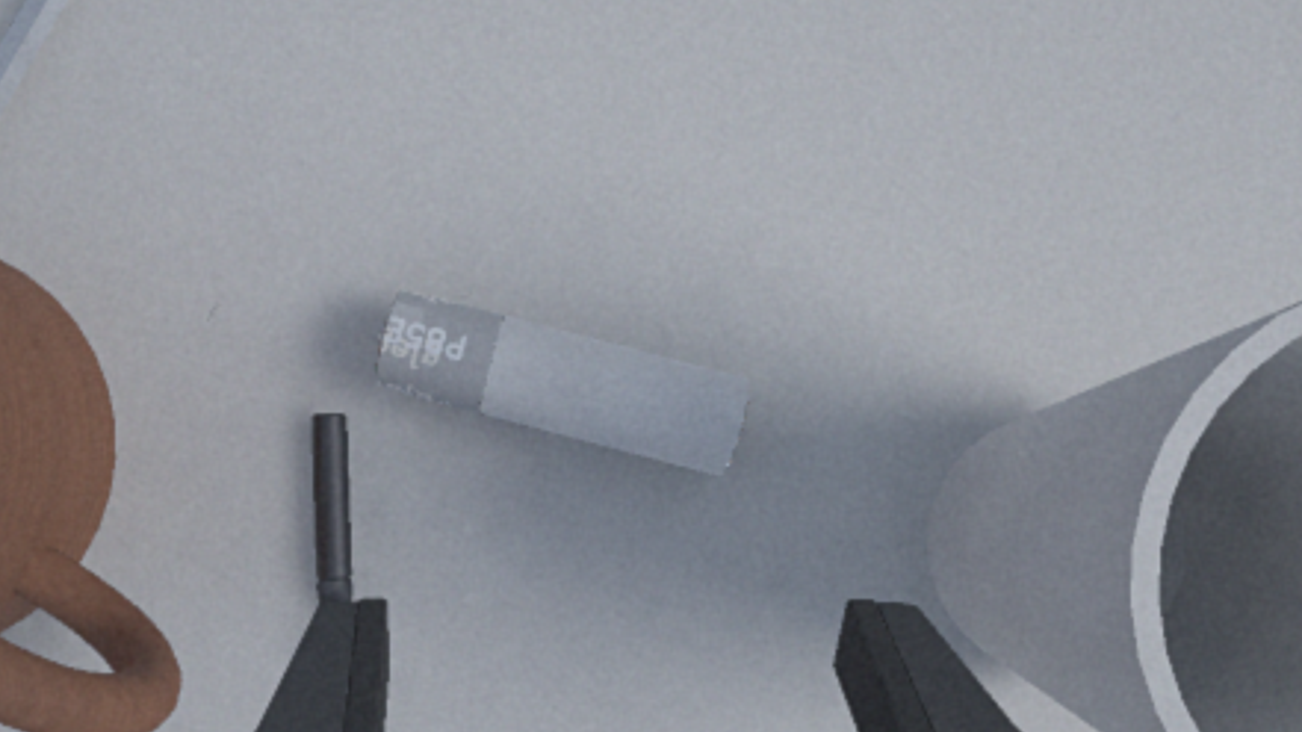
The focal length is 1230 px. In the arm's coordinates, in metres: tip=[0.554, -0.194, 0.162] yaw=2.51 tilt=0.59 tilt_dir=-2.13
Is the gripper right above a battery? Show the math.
Battery: at (562, 382)
Where the gripper would land: (550, 534)
Error right in the image ~ 0.001 m
Error up in the image ~ 0.027 m
Image right, in the arm's axes = (cos(yaw), sin(yaw)) = (cos(2.51), sin(2.51)) = (-0.807, 0.590)
Image up, in the arm's axes = (-sin(yaw), cos(yaw)) = (-0.590, -0.807)
Move = error right * image right + error up * image up = 0.001 * (-0.807, 0.590) + 0.027 * (-0.590, -0.807) = (-0.017, -0.021) m
Target = tip + move = (0.554, -0.194) + (-0.017, -0.021) = (0.537, -0.215) m
Length of the move = sqrt((-0.017)**2 + (-0.021)**2) = 0.027 m
Lined up (within 0.02 m)? 0.027 >= 0.02, so no
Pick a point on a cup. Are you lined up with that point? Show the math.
Cup: at (1244, 574)
Where the gripper would land: (550, 534)
Error right in the image ~ 0.118 m
Error up in the image ~ -0.005 m
Image right, in the arm's axes = (cos(yaw), sin(yaw)) = (cos(2.51), sin(2.51)) = (-0.807, 0.590)
Image up, in the arm's axes = (-sin(yaw), cos(yaw)) = (-0.590, -0.807)
Move = error right * image right + error up * image up = 0.118 * (-0.807, 0.590) + (-0.005) * (-0.590, -0.807) = (-0.092, 0.074) m
Target = tip + move = (0.554, -0.194) + (-0.092, 0.074) = (0.462, -0.120) m
Length of the move = sqrt((-0.092)**2 + 0.074**2) = 0.118 m
Lined up (within 0.02 m)? 0.118 >= 0.02, so no
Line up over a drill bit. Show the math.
Drill bit: at (332, 506)
Where the gripper would land: (550, 534)
Error right in the image ~ -0.040 m
Error up in the image ~ 0.004 m
Image right, in the arm's axes = (cos(yaw), sin(yaw)) = (cos(2.51), sin(2.51)) = (-0.807, 0.590)
Image up, in the arm's axes = (-sin(yaw), cos(yaw)) = (-0.590, -0.807)
Move = error right * image right + error up * image up = -0.040 * (-0.807, 0.590) + 0.004 * (-0.590, -0.807) = (0.030, -0.027) m
Target = tip + move = (0.554, -0.194) + (0.030, -0.027) = (0.584, -0.221) m
Length of the move = sqrt(0.030**2 + (-0.027)**2) = 0.040 m
Lined up already (within 0.02 m)? 0.040 >= 0.02, so no
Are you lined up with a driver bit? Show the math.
Driver bit: at (19, 48)
Where the gripper would land: (550, 534)
Error right in the image ~ -0.101 m
Error up in the image ~ 0.090 m
Image right, in the arm's axes = (cos(yaw), sin(yaw)) = (cos(2.51), sin(2.51)) = (-0.807, 0.590)
Image up, in the arm's axes = (-sin(yaw), cos(yaw)) = (-0.590, -0.807)
Move = error right * image right + error up * image up = -0.101 * (-0.807, 0.590) + 0.090 * (-0.590, -0.807) = (0.028, -0.132) m
Target = tip + move = (0.554, -0.194) + (0.028, -0.132) = (0.582, -0.326) m
Length of the move = sqrt(0.028**2 + (-0.132)**2) = 0.135 m
Lined up (within 0.02 m)? 0.135 >= 0.02, so no
